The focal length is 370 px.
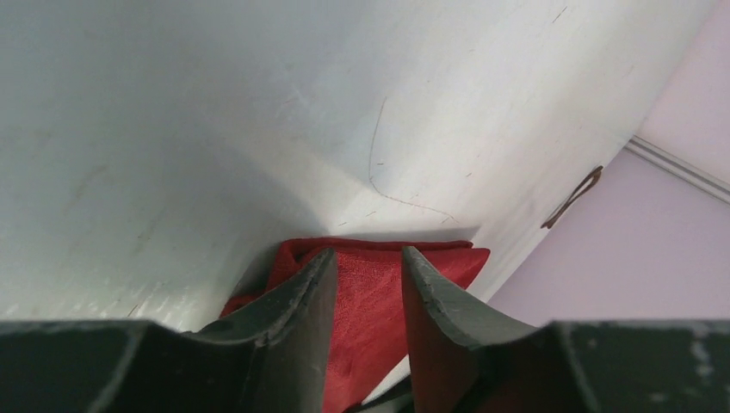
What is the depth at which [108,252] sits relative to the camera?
0.273 ft

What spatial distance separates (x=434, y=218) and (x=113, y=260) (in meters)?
0.174

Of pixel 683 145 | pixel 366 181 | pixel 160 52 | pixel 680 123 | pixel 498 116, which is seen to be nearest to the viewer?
pixel 160 52

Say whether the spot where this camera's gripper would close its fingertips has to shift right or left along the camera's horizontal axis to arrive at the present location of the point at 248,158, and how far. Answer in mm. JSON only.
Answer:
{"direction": "left", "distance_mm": 29}

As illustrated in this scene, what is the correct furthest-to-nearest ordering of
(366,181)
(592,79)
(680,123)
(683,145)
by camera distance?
(683,145) → (680,123) → (592,79) → (366,181)

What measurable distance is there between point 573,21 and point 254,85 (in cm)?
17.7

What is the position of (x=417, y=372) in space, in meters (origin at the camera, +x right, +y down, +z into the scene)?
(0.014, 0.046, 0.104)

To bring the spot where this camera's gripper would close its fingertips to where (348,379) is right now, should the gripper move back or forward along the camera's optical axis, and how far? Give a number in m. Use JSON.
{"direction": "forward", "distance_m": 0.125}

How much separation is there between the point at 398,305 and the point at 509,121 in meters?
0.136

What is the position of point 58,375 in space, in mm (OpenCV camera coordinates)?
(-26, 14, 31)

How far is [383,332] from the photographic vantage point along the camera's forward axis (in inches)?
10.92

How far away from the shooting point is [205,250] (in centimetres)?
10.5

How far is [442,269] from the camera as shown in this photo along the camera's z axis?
253mm

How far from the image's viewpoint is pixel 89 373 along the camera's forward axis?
0.103ft

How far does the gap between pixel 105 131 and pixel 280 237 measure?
0.067m

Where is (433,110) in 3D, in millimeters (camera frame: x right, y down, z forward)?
(26, -38, 143)

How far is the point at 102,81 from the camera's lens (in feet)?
0.202

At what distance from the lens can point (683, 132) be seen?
706 mm

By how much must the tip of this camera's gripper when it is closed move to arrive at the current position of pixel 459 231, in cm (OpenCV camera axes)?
(7.3, 0.0, 13.8)

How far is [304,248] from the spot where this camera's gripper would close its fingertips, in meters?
0.025

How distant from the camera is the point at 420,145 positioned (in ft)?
0.505

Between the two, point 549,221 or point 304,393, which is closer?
point 304,393

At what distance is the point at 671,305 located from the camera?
783 mm

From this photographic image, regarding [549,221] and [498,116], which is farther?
[549,221]

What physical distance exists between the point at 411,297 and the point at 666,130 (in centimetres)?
88.6

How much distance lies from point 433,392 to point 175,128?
0.079 metres
